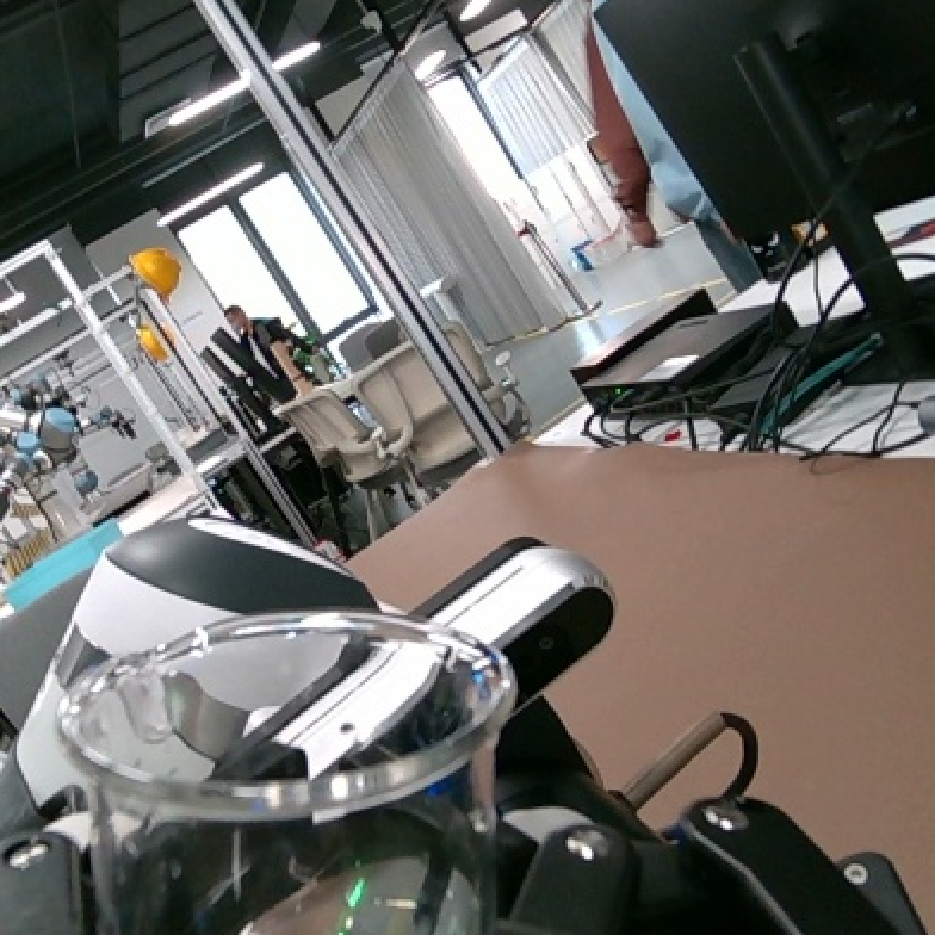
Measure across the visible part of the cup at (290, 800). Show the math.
Actual size ~ 4.5 cm
Opposite edges: (91, 800), (492, 800)
Size in the image = 492 - 91 = 401 px
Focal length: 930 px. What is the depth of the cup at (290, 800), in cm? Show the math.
Distance from the camera = focal length * actual size / size in the image = 930 * 4.5 / 401 = 10.4 cm
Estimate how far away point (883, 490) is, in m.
0.660
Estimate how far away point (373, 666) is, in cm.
13.2
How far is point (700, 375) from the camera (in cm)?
106.5
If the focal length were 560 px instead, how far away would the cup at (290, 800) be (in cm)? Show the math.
Distance from the camera = focal length * actual size / size in the image = 560 * 4.5 / 401 = 6.3 cm
